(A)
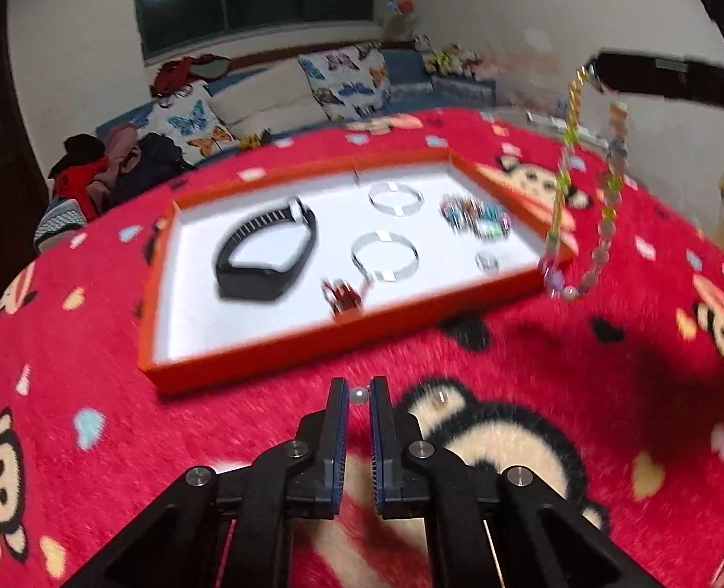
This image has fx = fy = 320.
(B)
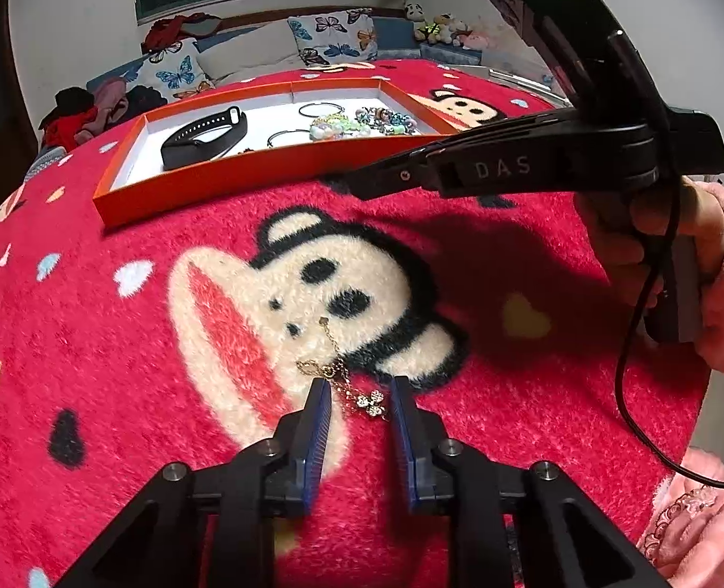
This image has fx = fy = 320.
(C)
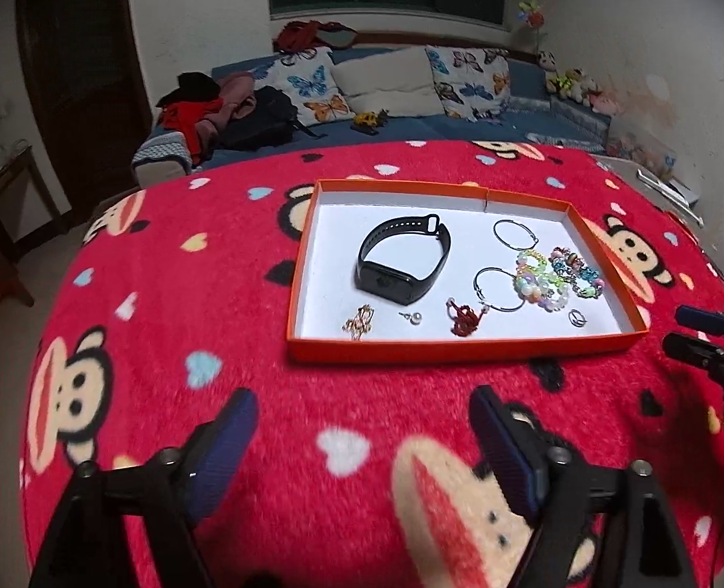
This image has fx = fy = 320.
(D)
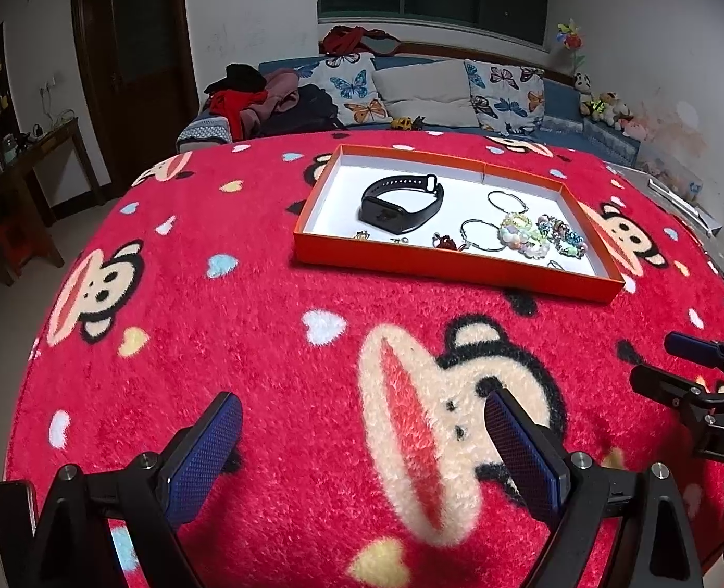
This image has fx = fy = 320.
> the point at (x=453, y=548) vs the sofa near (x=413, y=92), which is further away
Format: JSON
{"answer": "sofa near (x=413, y=92)"}
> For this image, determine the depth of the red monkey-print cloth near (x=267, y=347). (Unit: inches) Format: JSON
{"answer_in": 8.3}
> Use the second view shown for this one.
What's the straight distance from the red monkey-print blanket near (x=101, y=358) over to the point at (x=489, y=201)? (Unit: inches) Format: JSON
{"answer_in": 10.9}
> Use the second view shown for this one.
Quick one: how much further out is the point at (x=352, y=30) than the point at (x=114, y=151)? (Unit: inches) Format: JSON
{"answer_in": 48.4}
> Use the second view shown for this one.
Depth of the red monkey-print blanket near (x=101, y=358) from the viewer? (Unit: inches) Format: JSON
{"answer_in": 5.0}
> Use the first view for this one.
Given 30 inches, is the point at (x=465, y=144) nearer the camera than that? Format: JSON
{"answer": true}
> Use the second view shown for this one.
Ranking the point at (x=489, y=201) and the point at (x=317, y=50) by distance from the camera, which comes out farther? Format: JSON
{"answer": "point at (x=317, y=50)"}
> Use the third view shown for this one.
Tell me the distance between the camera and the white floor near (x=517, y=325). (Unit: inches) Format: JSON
{"answer_in": 9.3}
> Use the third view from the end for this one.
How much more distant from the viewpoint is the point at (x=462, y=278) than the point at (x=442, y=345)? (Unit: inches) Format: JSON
{"answer_in": 1.0}
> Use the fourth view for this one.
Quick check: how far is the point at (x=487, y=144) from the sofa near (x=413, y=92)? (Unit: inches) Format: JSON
{"answer_in": 54.2}
